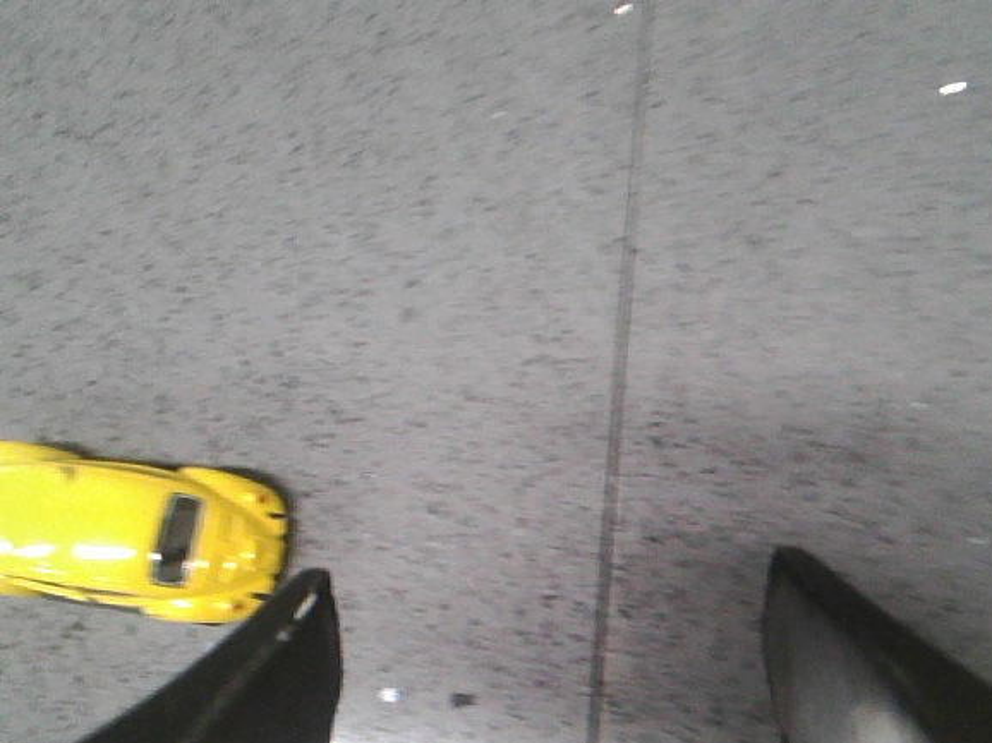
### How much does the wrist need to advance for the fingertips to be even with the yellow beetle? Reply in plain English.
Roughly 4.7 inches.

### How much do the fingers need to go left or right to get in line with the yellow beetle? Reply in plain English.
Something like 4.4 inches left.

